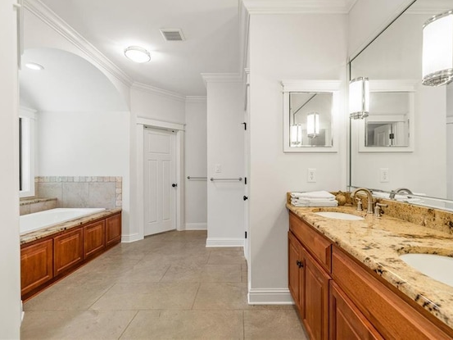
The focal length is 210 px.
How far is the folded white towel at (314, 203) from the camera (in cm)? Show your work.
Edge pixels: (290, 203), (337, 203)
True size ≈ 38.3 cm
Size in the image = 337 - 290 = 47 px
Depth = focal length * true size / size in the image = 210 * 38.3 / 47 = 171.1 cm
